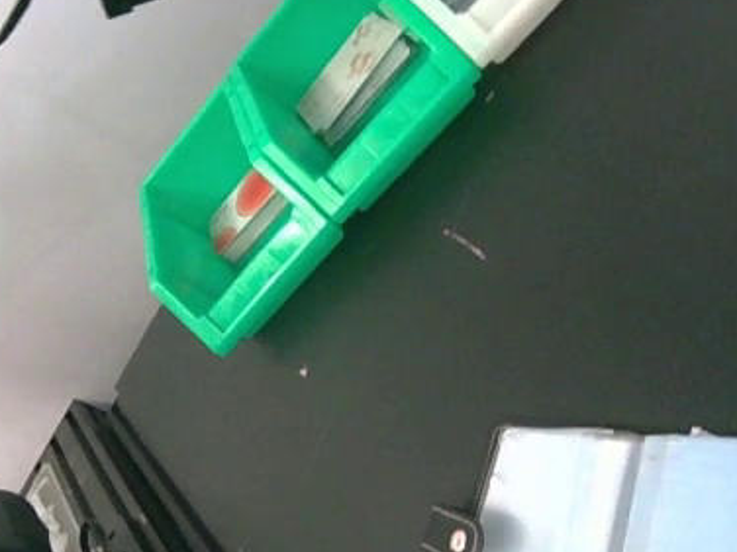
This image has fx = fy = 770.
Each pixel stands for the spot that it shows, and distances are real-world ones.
the spot at pixel (320,153) / the spot at pixel (481,302) distance ... 20 centimeters
the spot at pixel (653,28) range from camera ... 40 centimeters
camera-nearest of the spot at pixel (200,184) and the spot at pixel (218,472) ... the spot at pixel (218,472)
the spot at pixel (569,482) z-depth ... 31 centimeters
range to the spot at pixel (375,18) ... 57 centimeters
the spot at pixel (320,153) camera distance ... 54 centimeters
distance camera to the spot at pixel (481,302) ... 40 centimeters
true distance the spot at pixel (653,28) to the spot at pixel (200,184) ... 35 centimeters
